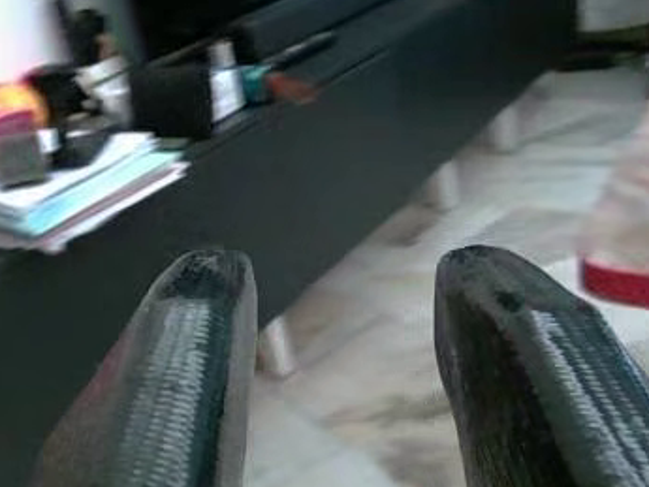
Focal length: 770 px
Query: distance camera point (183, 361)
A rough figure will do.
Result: 67 millimeters.
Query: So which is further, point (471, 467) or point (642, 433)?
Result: Point (471, 467).
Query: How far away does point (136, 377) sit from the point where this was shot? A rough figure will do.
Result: 65 millimeters.
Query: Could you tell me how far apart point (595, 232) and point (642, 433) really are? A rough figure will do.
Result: 311 millimeters.
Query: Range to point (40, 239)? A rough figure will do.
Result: 815 millimeters.
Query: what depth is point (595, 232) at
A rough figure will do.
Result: 356 millimeters.
